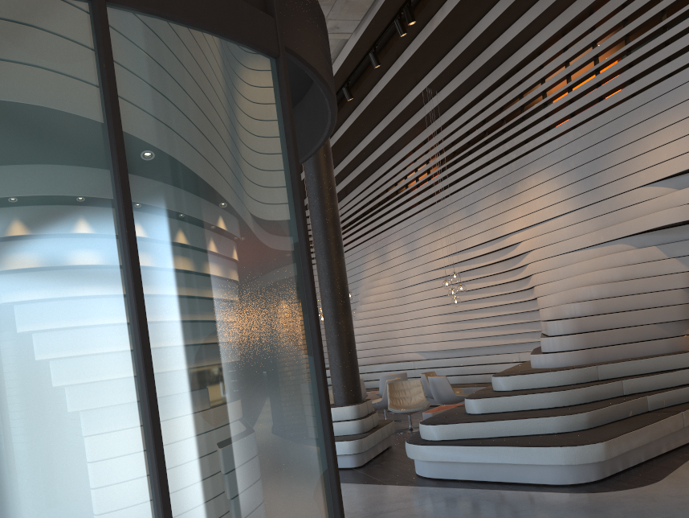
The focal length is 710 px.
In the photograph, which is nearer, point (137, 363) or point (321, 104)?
point (137, 363)

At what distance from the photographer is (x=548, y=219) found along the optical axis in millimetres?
10364

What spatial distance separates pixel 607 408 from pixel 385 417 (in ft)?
19.2

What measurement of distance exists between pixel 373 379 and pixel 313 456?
1399 centimetres

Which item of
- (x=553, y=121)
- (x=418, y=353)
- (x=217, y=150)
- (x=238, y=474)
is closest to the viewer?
(x=238, y=474)

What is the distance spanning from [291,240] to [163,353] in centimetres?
59

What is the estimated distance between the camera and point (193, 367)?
178cm

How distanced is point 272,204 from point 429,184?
40.1 ft

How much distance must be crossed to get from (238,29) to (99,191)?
68 centimetres

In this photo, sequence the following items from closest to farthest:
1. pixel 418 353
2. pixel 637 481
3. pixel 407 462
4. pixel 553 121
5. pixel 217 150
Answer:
1. pixel 217 150
2. pixel 637 481
3. pixel 407 462
4. pixel 553 121
5. pixel 418 353

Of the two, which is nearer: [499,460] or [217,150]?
[217,150]

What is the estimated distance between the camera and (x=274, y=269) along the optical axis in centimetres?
206

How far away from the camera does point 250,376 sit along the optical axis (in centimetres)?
190

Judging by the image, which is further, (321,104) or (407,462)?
(407,462)

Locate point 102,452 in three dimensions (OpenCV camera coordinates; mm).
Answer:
(-558, 443, 1594)

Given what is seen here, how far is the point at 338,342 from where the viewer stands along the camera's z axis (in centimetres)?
888

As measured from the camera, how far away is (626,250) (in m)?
8.76

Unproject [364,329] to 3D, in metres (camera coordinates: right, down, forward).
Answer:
(0.47, 1.66, 16.68)

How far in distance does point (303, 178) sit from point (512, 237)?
823cm

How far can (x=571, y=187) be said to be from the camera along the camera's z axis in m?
9.80

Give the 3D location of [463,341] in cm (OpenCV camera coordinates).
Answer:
(234, 161, 1377)

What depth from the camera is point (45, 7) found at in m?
1.71

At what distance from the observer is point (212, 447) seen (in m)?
1.77
